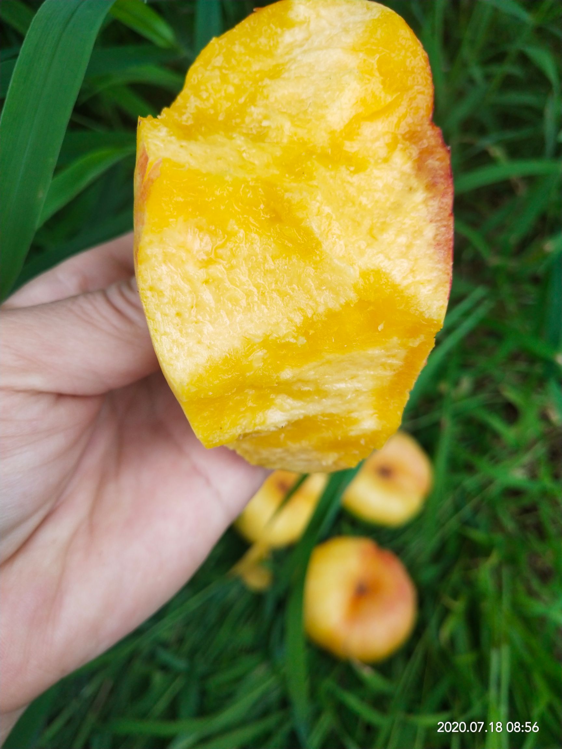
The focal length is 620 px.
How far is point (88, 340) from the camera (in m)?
0.215
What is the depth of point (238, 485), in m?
0.278
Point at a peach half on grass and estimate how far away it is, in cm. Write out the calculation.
Pixel: (358, 599)
Edges: (334, 538), (382, 659)
Size in the image = √((382 − 334)² + (659 − 538)²) = 130 px
Actual size ≈ 7.1 cm
Depth = focal length × actual size ÷ size in the image = 620 × 7.1 ÷ 130 = 33.9 cm
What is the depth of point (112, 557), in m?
0.255
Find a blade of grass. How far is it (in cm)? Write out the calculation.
Pixel: (296, 598)
Edges: (302, 744), (332, 475)
Size in the image = √((332 − 302)² + (744 − 475)²) = 271 px
Actual size ≈ 12.9 cm
Depth = focal length × actual size ÷ size in the image = 620 × 12.9 ÷ 271 = 29.5 cm
